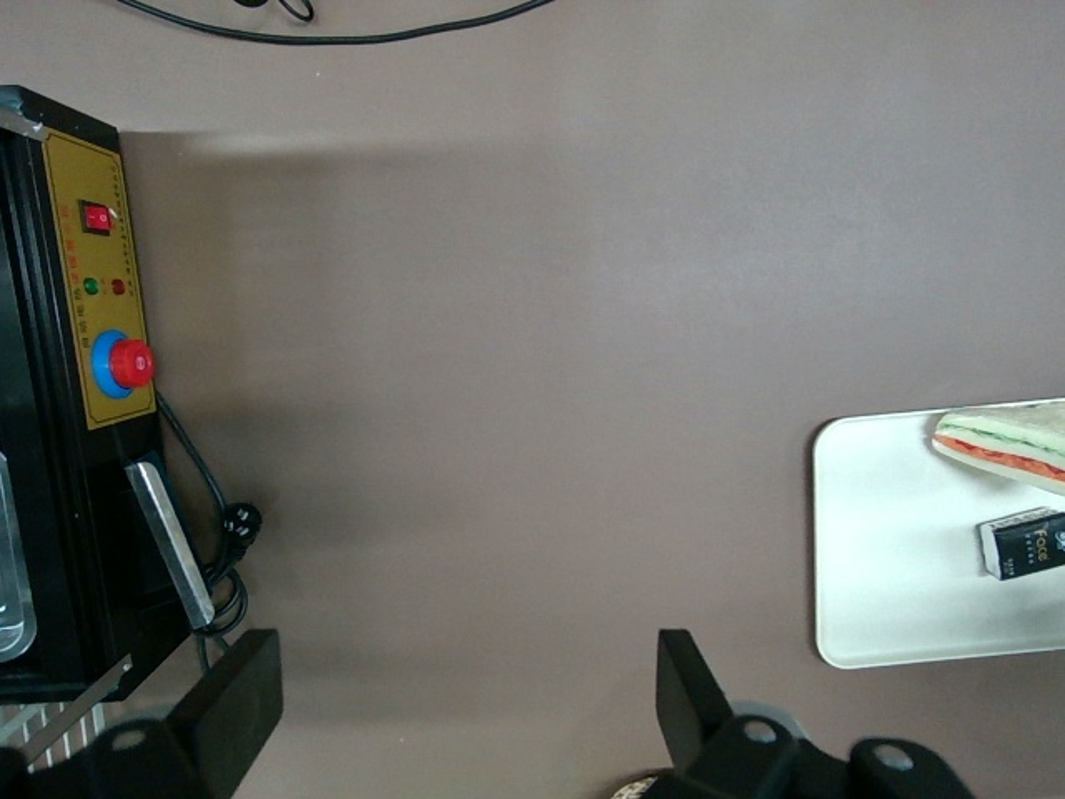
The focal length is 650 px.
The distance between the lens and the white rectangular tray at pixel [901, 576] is 0.616 metres.
